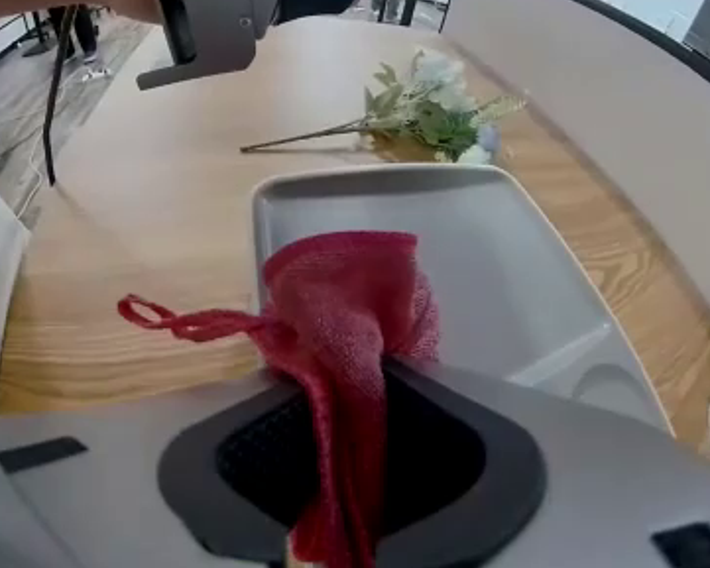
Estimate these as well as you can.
Q1. What's the depth to the red cloth at (341, 307)? Use mm.
A1. 102 mm

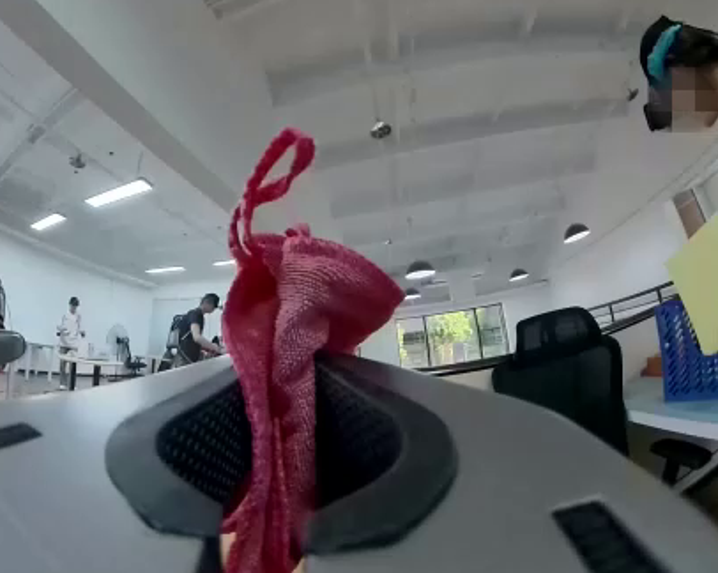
Q2. What's the depth to the cloth at (283, 310)? Use mm.
A2. 96 mm

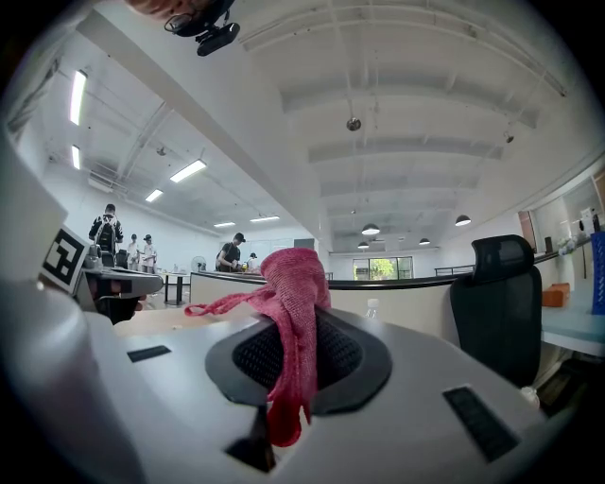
Q3. What's the depth to pixel (385, 231)? Use mm.
A3. 5686 mm

